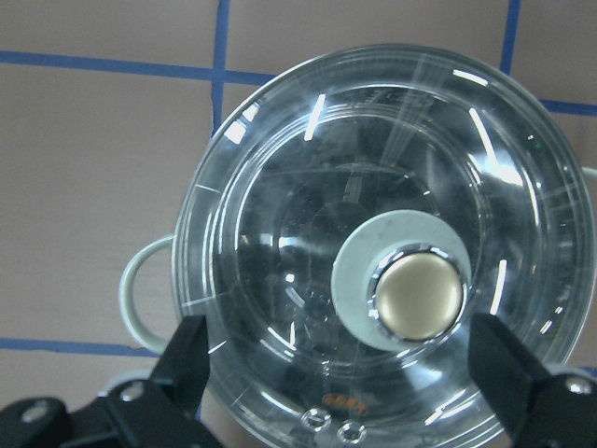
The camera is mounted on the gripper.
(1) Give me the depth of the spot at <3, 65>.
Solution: 35.1 centimetres
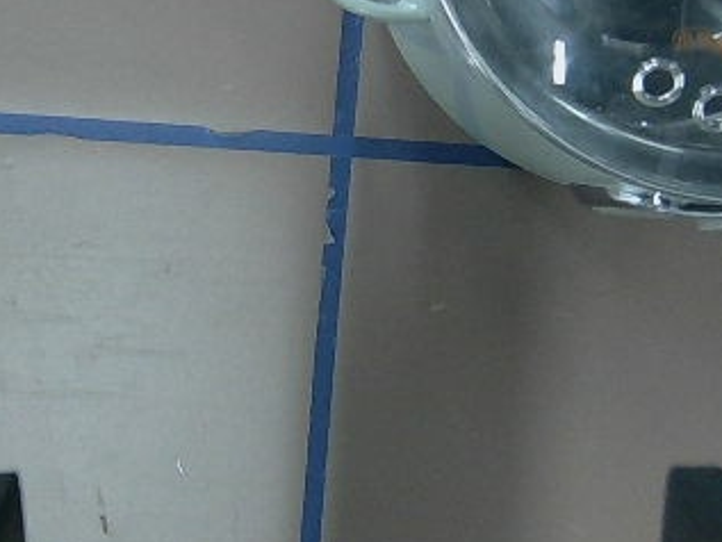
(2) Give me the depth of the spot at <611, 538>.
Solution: 53.8 centimetres
